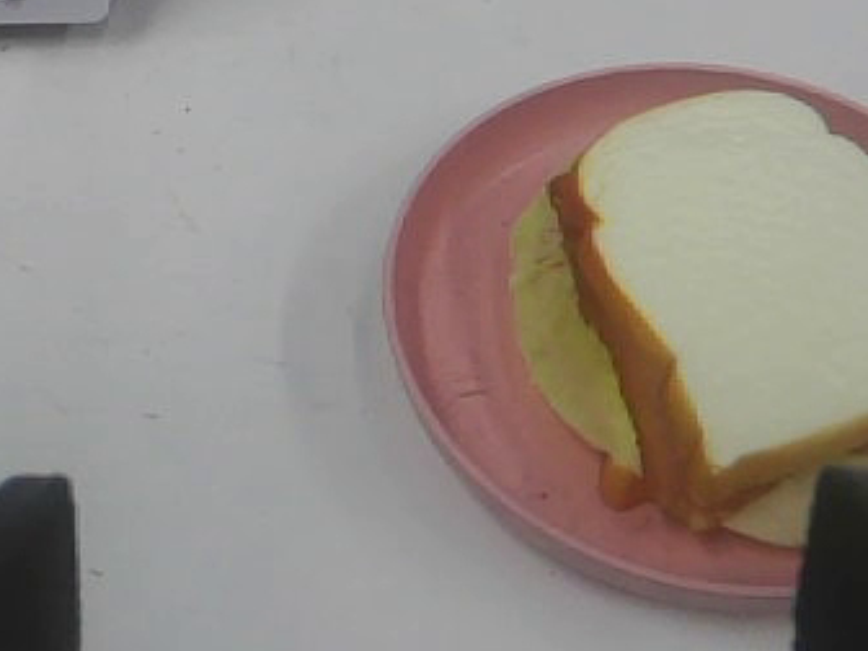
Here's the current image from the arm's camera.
Is the closest approach of the TCP's axis to the round pink plate at pixel (453, 293) within 1.9 inches? Format: JSON
Answer:
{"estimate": false}
How far would my fingertips travel in a straight line to get to the sandwich at pixel (789, 293) in inches? Format: JSON
Answer:
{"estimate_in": 11.3}
how far forward must the claw go to be level with the round pink plate at pixel (453, 293)
Report lengths in inches. Format: JSON
Answer:
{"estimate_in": 12.1}
